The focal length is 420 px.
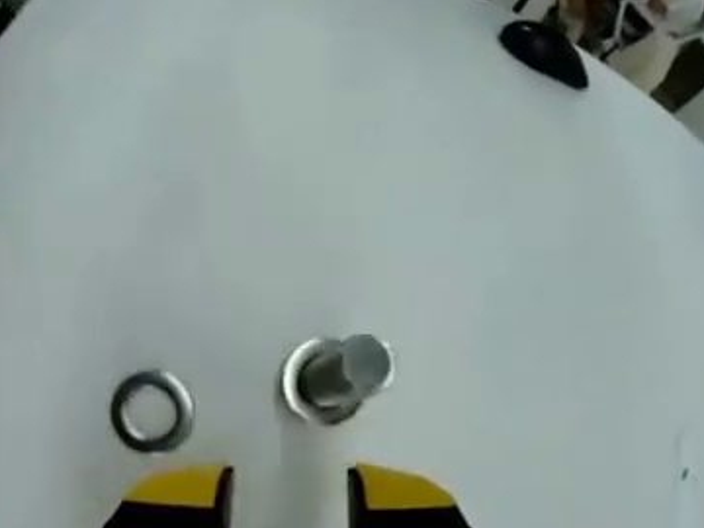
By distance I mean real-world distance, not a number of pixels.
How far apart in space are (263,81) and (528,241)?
0.190m

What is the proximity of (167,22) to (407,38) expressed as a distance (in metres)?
0.180

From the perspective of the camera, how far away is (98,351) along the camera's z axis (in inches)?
5.85

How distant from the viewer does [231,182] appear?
0.197 meters

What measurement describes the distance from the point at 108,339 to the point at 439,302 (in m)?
0.158

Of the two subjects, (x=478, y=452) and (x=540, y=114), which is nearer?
(x=478, y=452)

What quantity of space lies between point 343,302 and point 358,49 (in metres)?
0.185

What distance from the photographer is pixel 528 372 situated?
0.695ft

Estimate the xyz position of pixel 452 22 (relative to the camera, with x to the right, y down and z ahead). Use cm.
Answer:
(10.1, -21.8, 32.5)

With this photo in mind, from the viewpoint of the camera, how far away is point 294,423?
0.541ft

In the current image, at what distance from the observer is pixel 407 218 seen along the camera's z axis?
0.222 meters

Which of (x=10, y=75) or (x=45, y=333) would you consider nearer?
(x=45, y=333)

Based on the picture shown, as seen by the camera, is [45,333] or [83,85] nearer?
[45,333]

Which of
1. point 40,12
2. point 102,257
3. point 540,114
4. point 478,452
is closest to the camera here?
point 102,257

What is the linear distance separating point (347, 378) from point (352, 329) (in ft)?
0.240

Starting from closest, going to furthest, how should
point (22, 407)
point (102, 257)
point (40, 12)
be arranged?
point (22, 407) < point (102, 257) < point (40, 12)

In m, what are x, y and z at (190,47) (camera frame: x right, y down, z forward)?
(-0.097, -0.141, 0.225)

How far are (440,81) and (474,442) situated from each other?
0.239 metres

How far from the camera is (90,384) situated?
14.2cm

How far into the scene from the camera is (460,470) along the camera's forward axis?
0.589 ft

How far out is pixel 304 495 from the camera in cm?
15.4

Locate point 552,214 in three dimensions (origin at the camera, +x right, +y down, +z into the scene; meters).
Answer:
(0.141, -0.035, 0.265)

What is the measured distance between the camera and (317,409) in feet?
0.535
